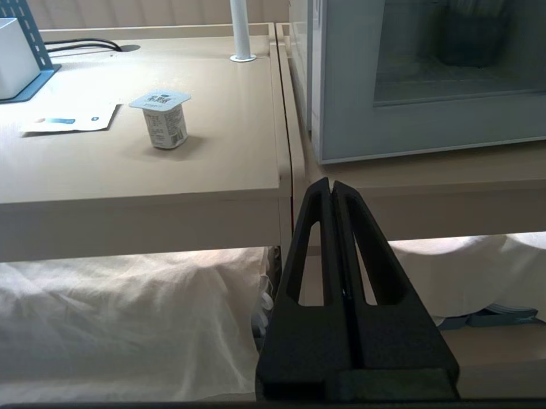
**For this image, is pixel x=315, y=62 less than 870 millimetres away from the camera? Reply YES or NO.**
YES

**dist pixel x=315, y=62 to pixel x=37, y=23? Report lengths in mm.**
It comes to 880 millimetres.

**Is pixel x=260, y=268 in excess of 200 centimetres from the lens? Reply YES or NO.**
NO

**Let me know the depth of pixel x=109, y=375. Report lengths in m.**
Approximately 0.795 metres.

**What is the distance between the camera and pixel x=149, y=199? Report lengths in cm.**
Roughly 45.4 centimetres from the viewpoint.

